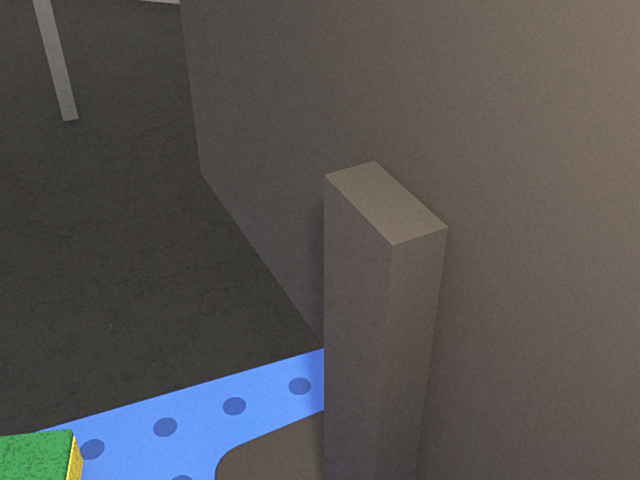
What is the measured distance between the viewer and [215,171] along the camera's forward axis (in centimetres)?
56.0

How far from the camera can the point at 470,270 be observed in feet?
0.865

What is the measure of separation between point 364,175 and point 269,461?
11.00 inches

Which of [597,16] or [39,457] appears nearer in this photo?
[597,16]

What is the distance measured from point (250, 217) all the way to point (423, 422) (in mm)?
222

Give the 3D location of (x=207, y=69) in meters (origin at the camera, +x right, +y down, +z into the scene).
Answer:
(-0.081, -0.122, 0.498)

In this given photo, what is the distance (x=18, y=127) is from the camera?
2.302 metres

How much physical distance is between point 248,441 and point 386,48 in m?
0.336

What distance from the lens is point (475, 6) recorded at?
21.8 cm

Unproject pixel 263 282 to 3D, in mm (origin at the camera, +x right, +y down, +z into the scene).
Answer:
(-137, 103, 1683)

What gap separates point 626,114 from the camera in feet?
0.582

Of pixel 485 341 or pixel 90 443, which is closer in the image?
pixel 485 341

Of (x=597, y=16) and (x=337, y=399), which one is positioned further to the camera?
(x=337, y=399)

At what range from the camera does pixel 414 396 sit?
1.059 ft

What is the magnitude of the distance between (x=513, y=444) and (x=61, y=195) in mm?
1906

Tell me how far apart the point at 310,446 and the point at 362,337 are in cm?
22.6

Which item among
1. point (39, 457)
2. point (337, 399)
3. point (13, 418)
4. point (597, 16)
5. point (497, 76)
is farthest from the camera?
point (13, 418)

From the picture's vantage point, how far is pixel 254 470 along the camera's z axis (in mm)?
491

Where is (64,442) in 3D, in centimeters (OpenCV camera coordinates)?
(-17.5, 13.9, 47.7)

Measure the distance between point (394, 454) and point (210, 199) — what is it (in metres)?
1.672

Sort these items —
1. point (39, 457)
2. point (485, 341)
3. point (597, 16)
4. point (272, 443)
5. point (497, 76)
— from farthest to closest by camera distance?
point (272, 443) > point (39, 457) > point (485, 341) > point (497, 76) > point (597, 16)

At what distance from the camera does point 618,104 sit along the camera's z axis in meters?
0.179

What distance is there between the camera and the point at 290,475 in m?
0.488
